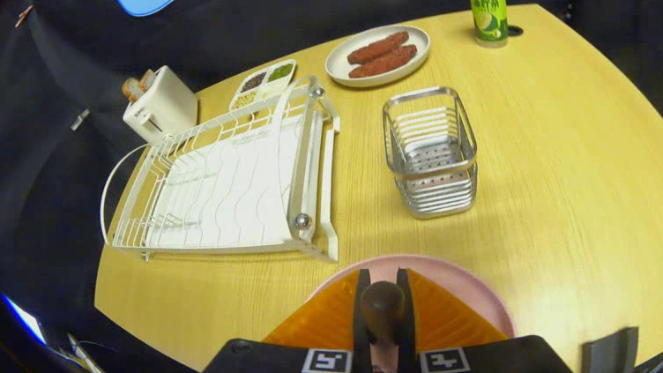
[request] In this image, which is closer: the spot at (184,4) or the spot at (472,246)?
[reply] the spot at (472,246)
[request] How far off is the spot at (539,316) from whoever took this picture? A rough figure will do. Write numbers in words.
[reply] seven inches
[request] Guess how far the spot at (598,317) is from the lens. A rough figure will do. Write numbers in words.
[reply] six inches
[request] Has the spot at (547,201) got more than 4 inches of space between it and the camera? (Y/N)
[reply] Y
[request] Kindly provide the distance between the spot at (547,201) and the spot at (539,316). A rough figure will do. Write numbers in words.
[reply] five inches
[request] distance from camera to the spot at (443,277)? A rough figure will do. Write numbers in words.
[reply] nine inches
